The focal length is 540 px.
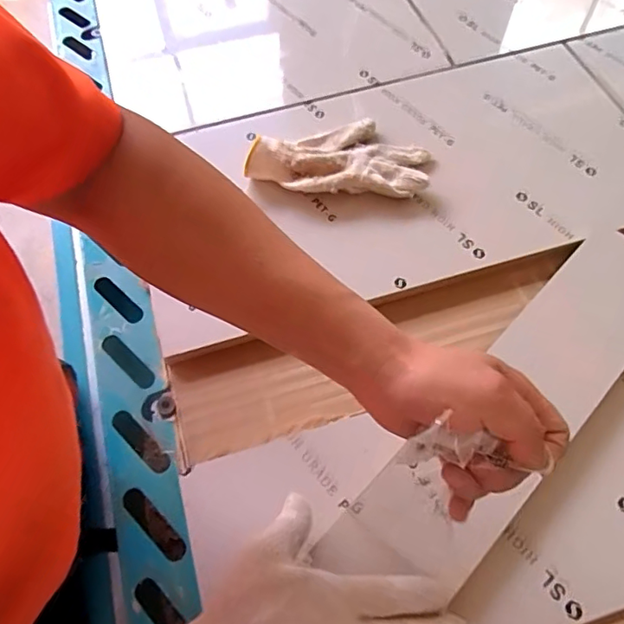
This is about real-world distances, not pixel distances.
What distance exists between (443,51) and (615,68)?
0.745 ft

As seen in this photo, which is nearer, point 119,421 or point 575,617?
point 575,617

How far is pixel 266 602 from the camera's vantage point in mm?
366

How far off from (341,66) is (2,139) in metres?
0.560

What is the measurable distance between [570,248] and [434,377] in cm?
36.6

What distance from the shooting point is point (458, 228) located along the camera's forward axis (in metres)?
0.594

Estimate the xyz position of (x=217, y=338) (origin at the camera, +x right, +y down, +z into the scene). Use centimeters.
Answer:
(-9.3, 2.6, 53.5)

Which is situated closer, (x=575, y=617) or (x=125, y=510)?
(x=575, y=617)

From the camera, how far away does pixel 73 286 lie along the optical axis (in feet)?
2.537

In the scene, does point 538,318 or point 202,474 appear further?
point 538,318

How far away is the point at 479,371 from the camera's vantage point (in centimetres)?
31.1

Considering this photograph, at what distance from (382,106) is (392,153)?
0.304ft

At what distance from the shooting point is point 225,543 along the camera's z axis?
454mm

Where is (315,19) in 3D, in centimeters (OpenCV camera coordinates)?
(0.5, -41.7, 75.6)

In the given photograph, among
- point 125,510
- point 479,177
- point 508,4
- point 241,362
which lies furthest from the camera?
point 508,4

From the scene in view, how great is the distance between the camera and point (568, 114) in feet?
2.224

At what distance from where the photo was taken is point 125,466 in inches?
20.26

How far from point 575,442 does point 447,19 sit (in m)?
0.584

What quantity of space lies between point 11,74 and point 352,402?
379 millimetres

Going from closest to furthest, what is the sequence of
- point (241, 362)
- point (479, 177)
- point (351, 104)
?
point (241, 362) < point (479, 177) < point (351, 104)

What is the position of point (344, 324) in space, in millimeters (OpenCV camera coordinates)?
(19, 8, 327)

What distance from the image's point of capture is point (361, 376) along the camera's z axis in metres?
0.327

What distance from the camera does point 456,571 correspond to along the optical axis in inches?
16.83
